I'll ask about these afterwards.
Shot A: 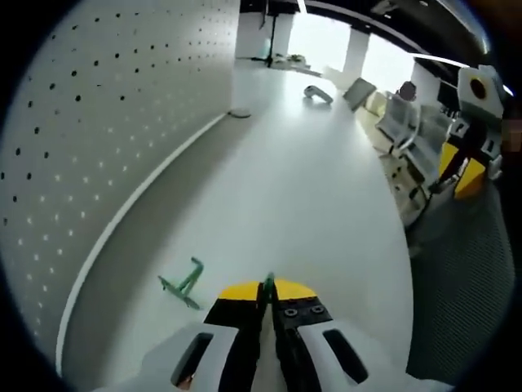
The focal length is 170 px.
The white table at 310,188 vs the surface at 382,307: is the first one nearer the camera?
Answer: nope
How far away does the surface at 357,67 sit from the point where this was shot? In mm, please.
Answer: 3479mm
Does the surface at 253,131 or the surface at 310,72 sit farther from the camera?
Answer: the surface at 310,72
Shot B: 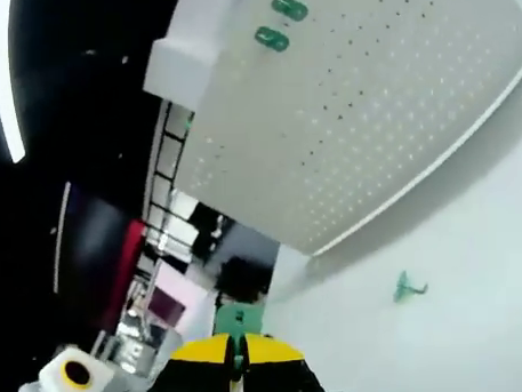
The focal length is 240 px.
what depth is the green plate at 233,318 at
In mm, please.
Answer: 118mm
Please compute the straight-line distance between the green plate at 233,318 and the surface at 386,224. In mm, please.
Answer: 359mm
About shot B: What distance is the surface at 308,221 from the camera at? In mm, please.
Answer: 489mm
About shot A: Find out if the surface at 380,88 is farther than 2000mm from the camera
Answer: yep
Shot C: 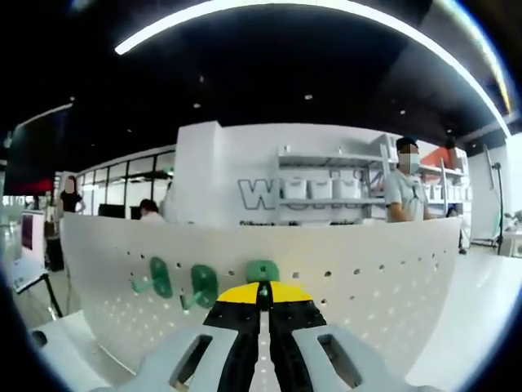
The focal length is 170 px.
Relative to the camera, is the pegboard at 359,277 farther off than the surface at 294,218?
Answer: nope
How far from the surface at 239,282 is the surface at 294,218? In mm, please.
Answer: 2508mm
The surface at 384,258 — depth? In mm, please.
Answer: 118mm
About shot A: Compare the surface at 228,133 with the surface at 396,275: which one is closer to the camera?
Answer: the surface at 396,275
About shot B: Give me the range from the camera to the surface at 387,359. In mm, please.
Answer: 227mm
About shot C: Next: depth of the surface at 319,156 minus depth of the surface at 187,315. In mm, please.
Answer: 1941mm
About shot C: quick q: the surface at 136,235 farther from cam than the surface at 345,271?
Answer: yep
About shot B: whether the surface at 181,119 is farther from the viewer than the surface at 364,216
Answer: yep
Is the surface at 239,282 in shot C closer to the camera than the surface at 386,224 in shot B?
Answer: yep
